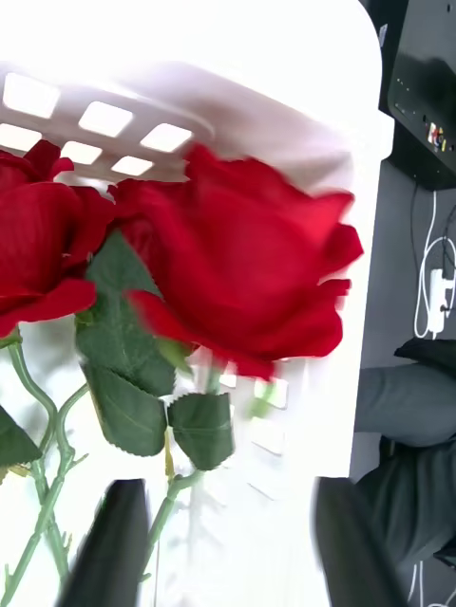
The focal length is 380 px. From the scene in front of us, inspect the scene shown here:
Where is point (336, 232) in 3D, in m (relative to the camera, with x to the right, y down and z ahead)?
(0.041, -0.026, 0.134)

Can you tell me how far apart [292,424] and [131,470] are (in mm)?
105

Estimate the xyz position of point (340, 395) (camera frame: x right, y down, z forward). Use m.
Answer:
(0.056, 0.044, 0.177)

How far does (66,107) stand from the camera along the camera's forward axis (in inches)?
4.98

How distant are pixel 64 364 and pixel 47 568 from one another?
0.115 metres

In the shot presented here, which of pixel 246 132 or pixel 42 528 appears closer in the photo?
pixel 246 132

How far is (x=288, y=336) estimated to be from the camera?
119 mm

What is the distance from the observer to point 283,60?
10.66 inches

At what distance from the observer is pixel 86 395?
0.691 feet

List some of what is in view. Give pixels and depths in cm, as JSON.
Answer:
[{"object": "white box", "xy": [313, 115], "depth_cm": 13.3}]

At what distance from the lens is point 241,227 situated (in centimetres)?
11.4

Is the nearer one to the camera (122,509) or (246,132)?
(122,509)

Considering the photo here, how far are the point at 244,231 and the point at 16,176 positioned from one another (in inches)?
3.10

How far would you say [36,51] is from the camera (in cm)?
10.3

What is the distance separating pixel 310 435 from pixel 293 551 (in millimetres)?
67

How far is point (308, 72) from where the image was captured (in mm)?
286

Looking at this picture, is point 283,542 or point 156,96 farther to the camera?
point 283,542

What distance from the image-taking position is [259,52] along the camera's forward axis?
0.848ft
